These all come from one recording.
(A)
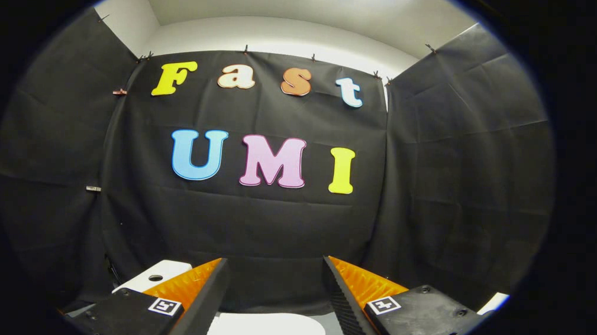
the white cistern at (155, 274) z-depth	39.1 centimeters
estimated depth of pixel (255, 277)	89.6 centimeters
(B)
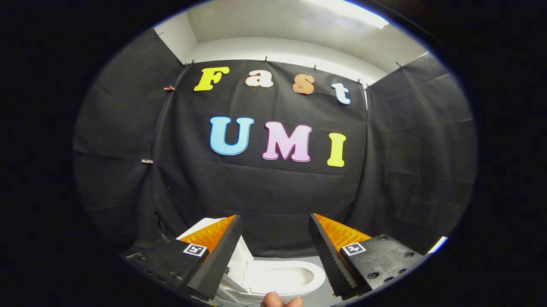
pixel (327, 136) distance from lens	101.0 centimeters
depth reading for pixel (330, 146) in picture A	111.2 centimeters
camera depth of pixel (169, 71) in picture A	89.6 centimeters
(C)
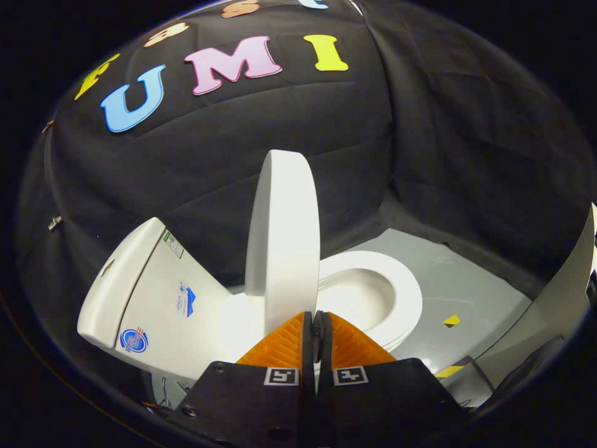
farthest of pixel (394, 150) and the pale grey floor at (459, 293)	pixel (394, 150)
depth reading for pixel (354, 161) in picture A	114.5 centimeters
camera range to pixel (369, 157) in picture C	89.0 centimeters
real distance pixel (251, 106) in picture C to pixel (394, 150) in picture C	75.3 centimeters
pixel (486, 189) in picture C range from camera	59.1 centimeters
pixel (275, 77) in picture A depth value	108.2 centimeters
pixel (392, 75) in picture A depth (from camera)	137.9 centimeters
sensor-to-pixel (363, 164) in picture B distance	106.8 centimeters
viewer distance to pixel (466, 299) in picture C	53.6 centimeters
